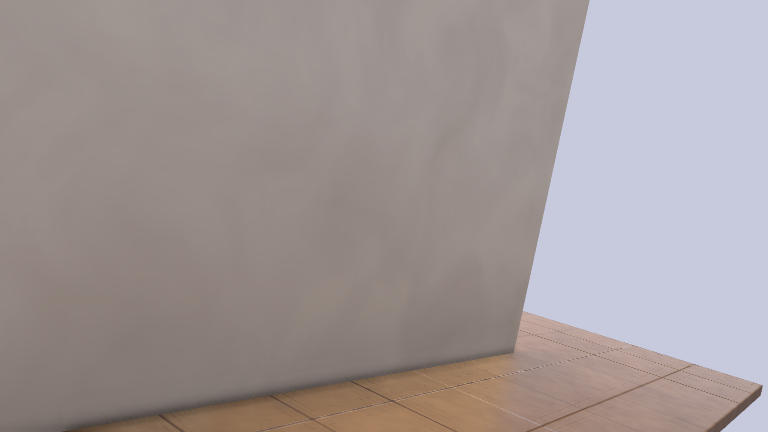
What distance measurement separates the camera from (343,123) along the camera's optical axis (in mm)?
1541

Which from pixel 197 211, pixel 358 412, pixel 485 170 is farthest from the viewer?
pixel 485 170

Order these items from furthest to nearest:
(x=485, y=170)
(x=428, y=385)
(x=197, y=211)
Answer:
(x=485, y=170) → (x=428, y=385) → (x=197, y=211)

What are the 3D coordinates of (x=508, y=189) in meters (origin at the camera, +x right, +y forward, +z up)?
(0.450, 2.248, 0.096)

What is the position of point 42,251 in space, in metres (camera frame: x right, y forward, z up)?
(-0.576, 1.049, -0.060)

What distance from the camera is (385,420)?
1.510 m

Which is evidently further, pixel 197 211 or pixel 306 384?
pixel 306 384

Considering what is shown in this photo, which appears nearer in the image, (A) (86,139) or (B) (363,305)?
(A) (86,139)

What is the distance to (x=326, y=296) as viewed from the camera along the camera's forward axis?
5.284ft

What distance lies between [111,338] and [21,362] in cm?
15.6

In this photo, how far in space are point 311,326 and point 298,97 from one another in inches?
22.75

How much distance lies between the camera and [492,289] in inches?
90.34

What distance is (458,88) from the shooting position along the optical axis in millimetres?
1891

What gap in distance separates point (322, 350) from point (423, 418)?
31.2cm

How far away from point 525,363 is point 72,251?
177.2 centimetres

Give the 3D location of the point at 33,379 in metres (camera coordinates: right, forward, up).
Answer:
(-0.607, 1.077, -0.283)

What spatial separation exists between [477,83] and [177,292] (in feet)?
3.786

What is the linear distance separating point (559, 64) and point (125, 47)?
67.95 inches

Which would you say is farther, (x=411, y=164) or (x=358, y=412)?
(x=411, y=164)

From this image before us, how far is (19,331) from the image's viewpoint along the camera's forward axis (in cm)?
104.5

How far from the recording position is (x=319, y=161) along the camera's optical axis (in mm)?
1503

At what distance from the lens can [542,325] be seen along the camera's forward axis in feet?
10.942

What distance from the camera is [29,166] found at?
1.009 metres
